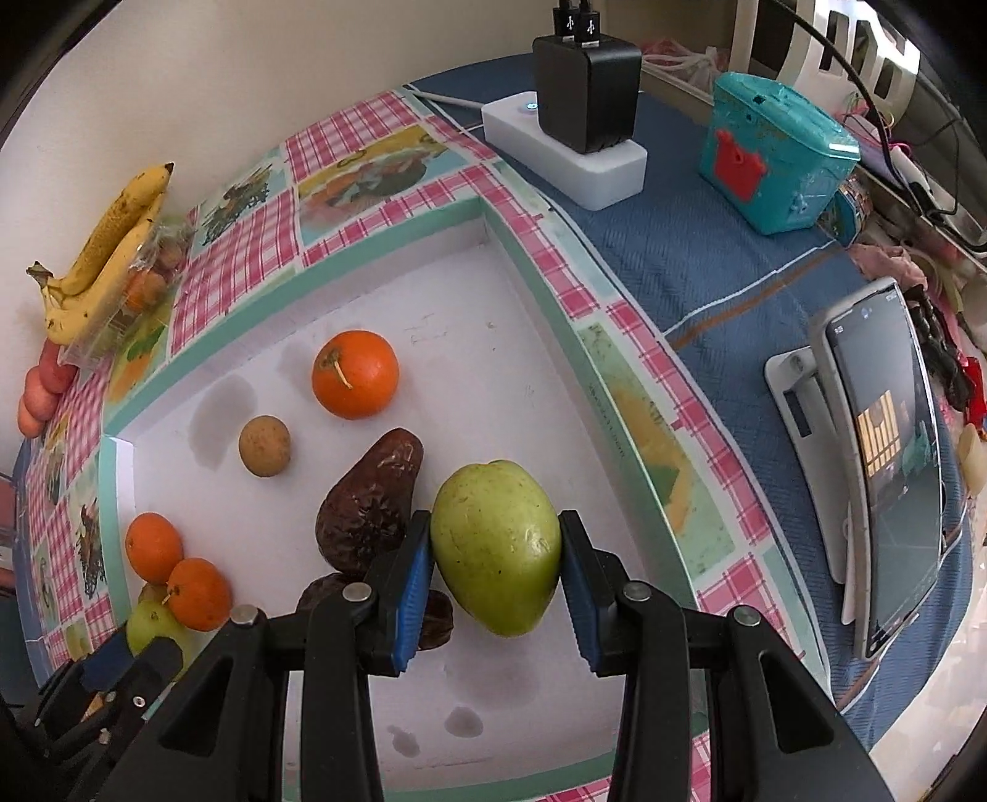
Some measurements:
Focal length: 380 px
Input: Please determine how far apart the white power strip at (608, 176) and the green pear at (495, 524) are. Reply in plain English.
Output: About 18.2 centimeters, straight-line.
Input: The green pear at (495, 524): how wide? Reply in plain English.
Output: Somewhere near 3.6 centimeters.
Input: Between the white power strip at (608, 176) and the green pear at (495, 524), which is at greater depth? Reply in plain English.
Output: The white power strip is further away.
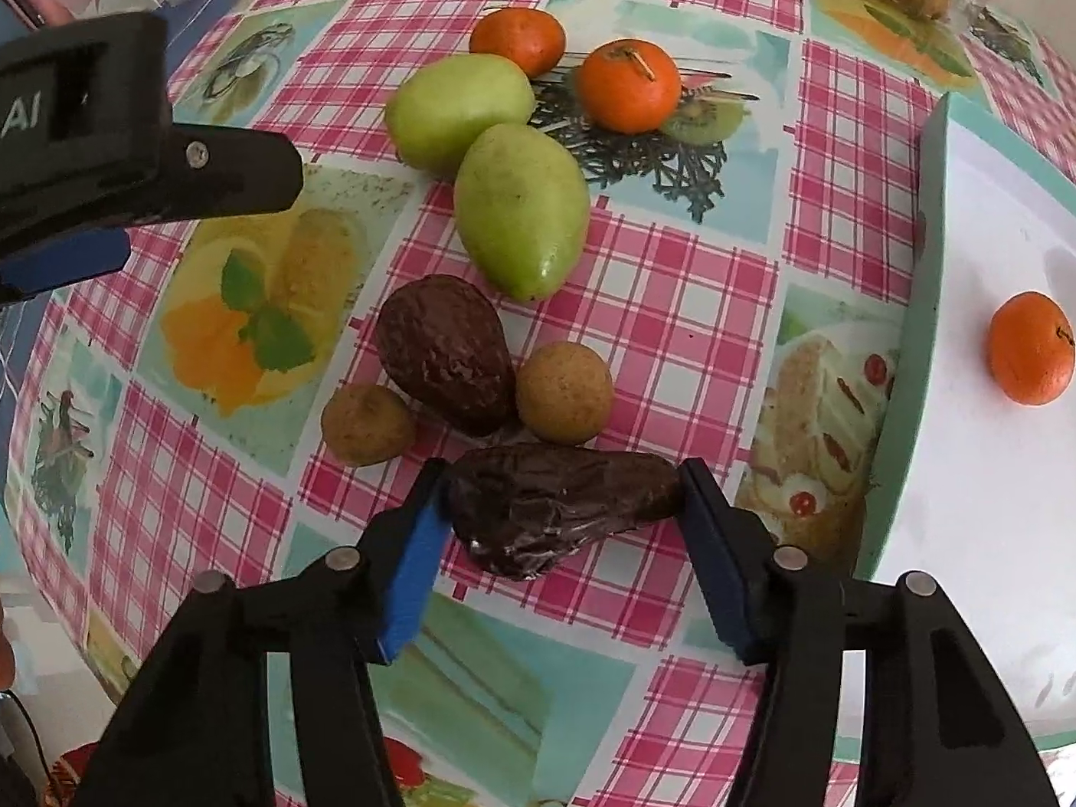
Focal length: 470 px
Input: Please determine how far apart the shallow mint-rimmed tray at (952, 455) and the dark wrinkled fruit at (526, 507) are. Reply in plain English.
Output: About 13.9 centimeters, straight-line.
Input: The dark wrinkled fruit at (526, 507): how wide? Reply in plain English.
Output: Somewhere near 2.6 centimeters.
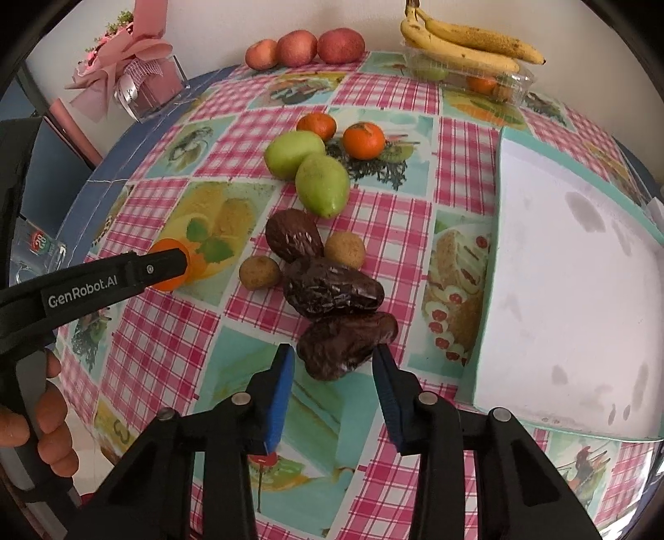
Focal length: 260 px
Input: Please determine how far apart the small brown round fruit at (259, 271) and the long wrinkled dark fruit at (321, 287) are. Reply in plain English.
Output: About 4.7 centimeters, straight-line.
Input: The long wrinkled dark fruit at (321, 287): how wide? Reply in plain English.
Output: Somewhere near 2.8 centimeters.
